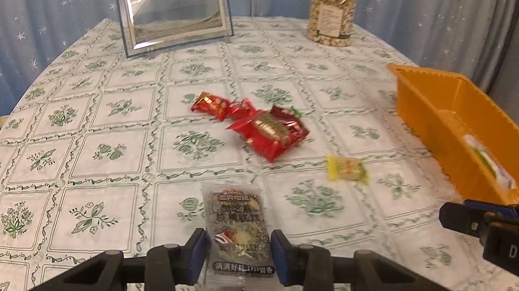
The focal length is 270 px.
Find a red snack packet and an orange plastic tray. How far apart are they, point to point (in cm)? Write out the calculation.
Red snack packet: at (207, 103), depth ≈ 31.0 cm
Orange plastic tray: at (442, 106), depth ≈ 35.2 cm
Offset in the image plane ≈ 38.8 cm
Depth offset = 35.2 − 31.0 = 4.2 cm
Straight-line distance = √(offset in the image plane² + depth offset²) = √(38.8² + 4.2²) = 39.0 cm
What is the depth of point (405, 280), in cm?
7.1
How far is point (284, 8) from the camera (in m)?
0.698
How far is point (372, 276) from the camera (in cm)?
7.5
